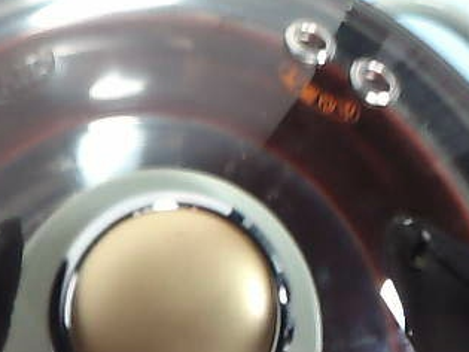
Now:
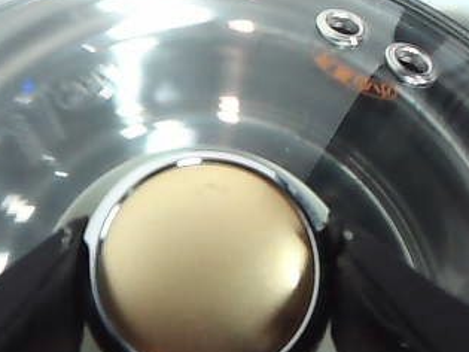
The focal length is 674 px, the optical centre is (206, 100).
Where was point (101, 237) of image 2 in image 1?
moved
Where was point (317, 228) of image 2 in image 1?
moved
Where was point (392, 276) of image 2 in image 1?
on the gripper
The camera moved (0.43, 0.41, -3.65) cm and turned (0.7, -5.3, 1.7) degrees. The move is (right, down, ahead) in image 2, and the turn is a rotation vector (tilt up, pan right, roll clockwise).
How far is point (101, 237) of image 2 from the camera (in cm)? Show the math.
Match in image 1: it moved, so can't triangulate
Estimated depth ≈ 11.2 cm
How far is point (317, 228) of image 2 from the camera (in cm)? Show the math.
Match in image 1: it moved, so can't triangulate
Estimated depth ≈ 12.0 cm
